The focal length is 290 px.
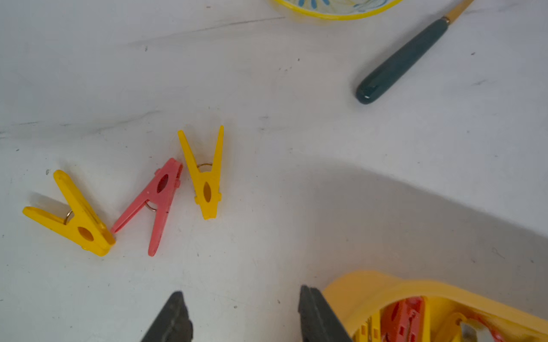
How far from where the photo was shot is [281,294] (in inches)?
7.67

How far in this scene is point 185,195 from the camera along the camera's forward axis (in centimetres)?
18.4

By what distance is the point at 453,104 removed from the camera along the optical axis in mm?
223

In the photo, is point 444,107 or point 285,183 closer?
point 285,183

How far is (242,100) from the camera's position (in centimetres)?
19.2

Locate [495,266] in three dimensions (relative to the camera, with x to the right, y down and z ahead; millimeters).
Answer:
(146, 58, 224)

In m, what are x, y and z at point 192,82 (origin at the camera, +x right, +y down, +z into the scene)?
(-0.056, -0.057, 0.186)

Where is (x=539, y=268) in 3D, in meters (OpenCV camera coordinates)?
(0.177, 0.060, 0.230)

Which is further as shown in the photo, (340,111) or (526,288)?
(526,288)

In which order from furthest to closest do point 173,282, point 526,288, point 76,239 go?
1. point 526,288
2. point 173,282
3. point 76,239

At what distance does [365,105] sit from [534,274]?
6.10 inches

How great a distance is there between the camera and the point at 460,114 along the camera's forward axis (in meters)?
0.223

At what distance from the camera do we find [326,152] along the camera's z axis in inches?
8.00

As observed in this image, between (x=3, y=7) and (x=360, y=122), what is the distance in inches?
10.05

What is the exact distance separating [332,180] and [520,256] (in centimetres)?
13.7

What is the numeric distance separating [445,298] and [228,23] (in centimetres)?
21.6

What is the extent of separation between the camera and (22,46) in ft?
0.536

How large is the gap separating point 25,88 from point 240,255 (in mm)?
174

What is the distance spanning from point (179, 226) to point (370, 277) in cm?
12.6

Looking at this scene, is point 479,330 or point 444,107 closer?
point 479,330

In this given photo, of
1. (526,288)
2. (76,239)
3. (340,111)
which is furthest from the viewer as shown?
(526,288)

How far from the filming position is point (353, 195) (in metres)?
0.206

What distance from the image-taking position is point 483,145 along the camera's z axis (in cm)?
22.6
